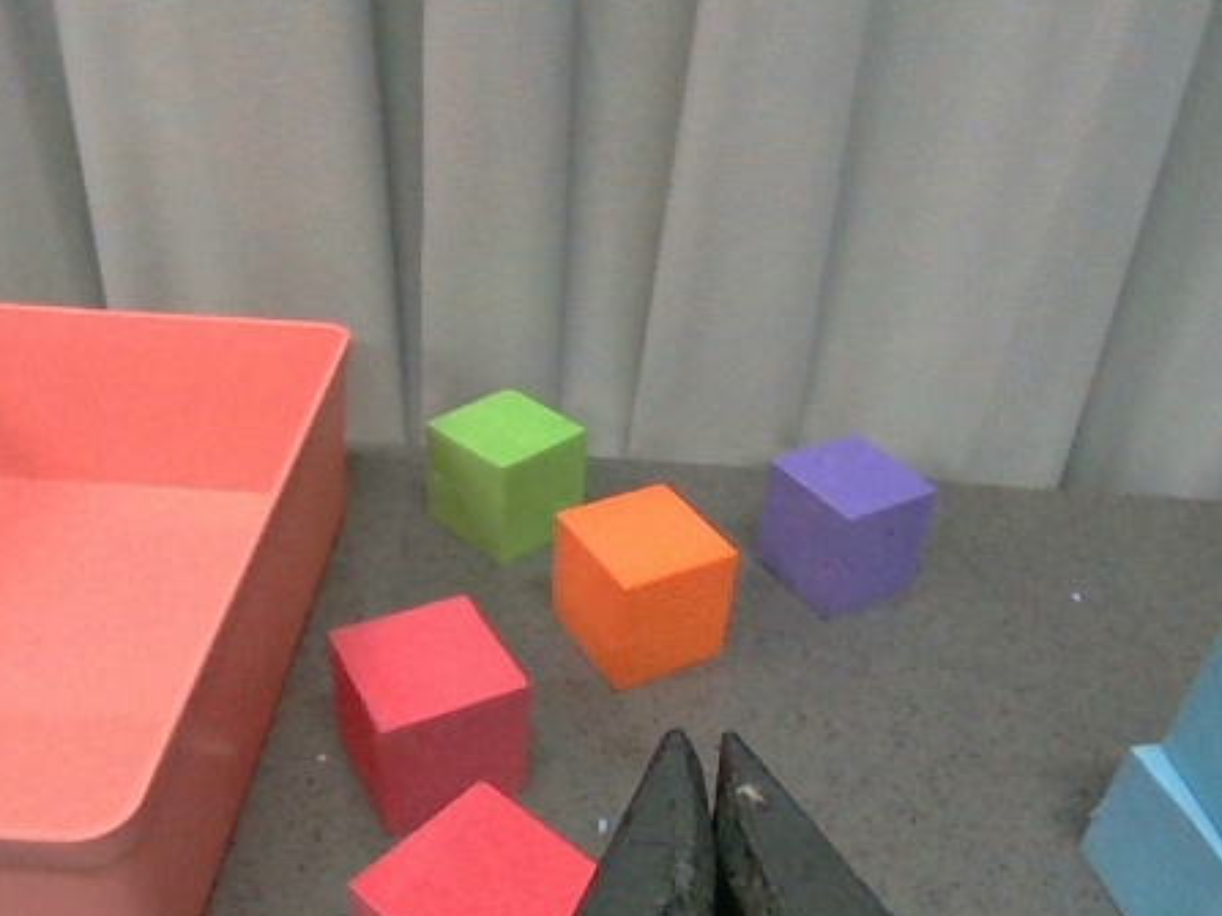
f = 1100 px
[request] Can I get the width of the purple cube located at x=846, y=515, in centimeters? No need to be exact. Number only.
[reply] 9
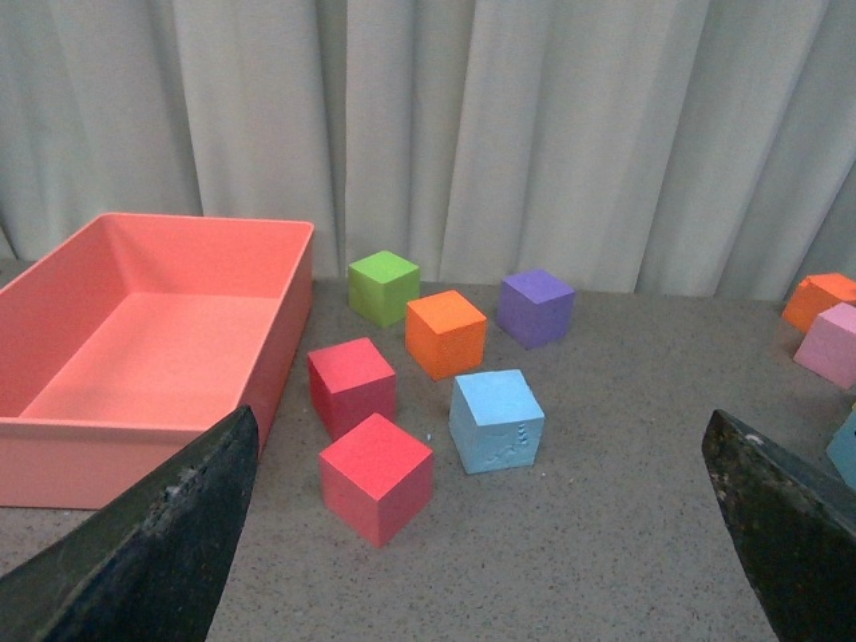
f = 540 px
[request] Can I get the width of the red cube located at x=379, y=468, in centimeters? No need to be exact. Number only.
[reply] 8
